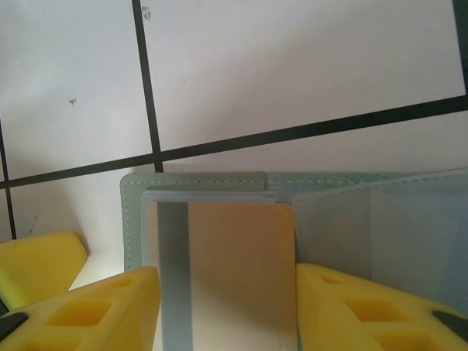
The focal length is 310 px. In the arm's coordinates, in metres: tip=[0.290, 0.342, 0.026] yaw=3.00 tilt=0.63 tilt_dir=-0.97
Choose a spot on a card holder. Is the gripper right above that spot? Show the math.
Card holder: at (197, 182)
Going straight down, the gripper lands at: (236, 273)
Error right in the picture ≈ -0.017 m
Error up in the picture ≈ 0.030 m
Picture right, in the arm's axes = (cos(yaw), sin(yaw)) = (cos(3.00), sin(3.00)) = (-0.990, 0.141)
Picture up, in the arm's axes = (-sin(yaw), cos(yaw)) = (-0.141, -0.990)
Move = error right · picture right + error up · picture up = -0.017 · (-0.990, 0.141) + 0.030 · (-0.141, -0.990) = (0.013, -0.032) m
New position = tip + move = (0.290, 0.342) + (0.013, -0.032) = (0.303, 0.310) m
Length of the move = √(0.013² + (-0.032)²) = 0.035 m
Lined up (within 0.02 m)? 0.035 ≥ 0.02, so no
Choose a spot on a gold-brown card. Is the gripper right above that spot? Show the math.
Gold-brown card: at (239, 242)
Going straight down, the gripper lands at: (236, 273)
Error right in the picture ≈ 0.001 m
Error up in the picture ≈ 0.010 m
Picture right, in the arm's axes = (cos(yaw), sin(yaw)) = (cos(3.00), sin(3.00)) = (-0.990, 0.141)
Picture up, in the arm's axes = (-sin(yaw), cos(yaw)) = (-0.141, -0.990)
Move = error right · picture right + error up · picture up = 0.001 · (-0.990, 0.141) + 0.010 · (-0.141, -0.990) = (-0.002, -0.010) m
New position = tip + move = (0.290, 0.342) + (-0.002, -0.010) = (0.288, 0.332) m
Length of the move = √((-0.002)² + (-0.010)²) = 0.010 m
Lined up (within 0.02 m)? 0.010 < 0.02, so yes
